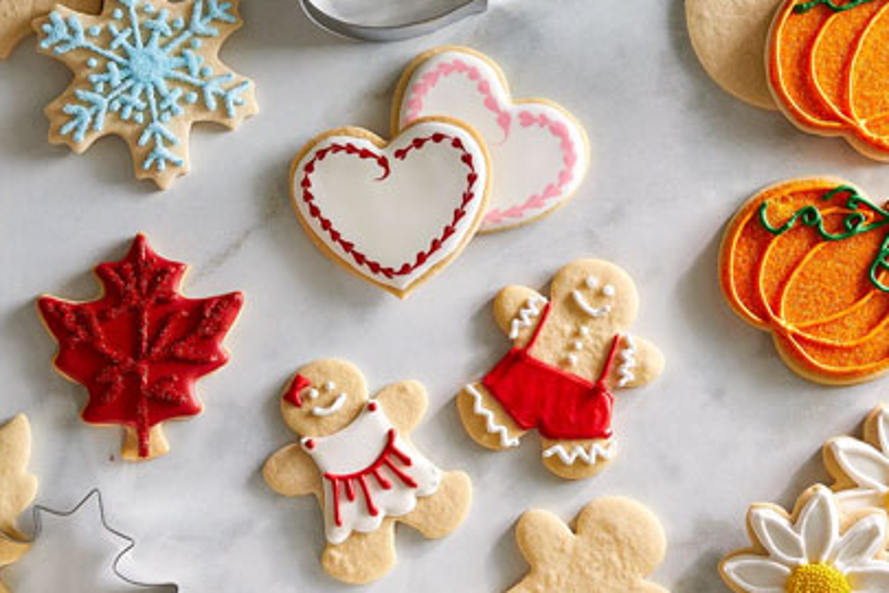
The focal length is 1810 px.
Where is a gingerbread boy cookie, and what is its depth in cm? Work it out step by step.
Position in the image: (363, 468)
Endpoints: (308, 365), (396, 561)
Apparent size = sqrt((396 - 308)^2 + (561 - 365)^2) = 215 px
True size: about 7.8 cm
Depth = focal length * true size / apparent size = 1810 * 7.8 / 215 = 65.7 cm
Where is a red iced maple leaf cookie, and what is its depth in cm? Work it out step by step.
Position in the image: (141, 345)
Endpoints: (130, 460), (143, 236)
Apparent size = sqrt((143 - 130)^2 + (460 - 236)^2) = 224 px
True size: about 8.2 cm
Depth = focal length * true size / apparent size = 1810 * 8.2 / 224 = 66.3 cm
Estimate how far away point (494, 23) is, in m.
0.66
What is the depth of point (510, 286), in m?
0.66
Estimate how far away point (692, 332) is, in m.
0.67
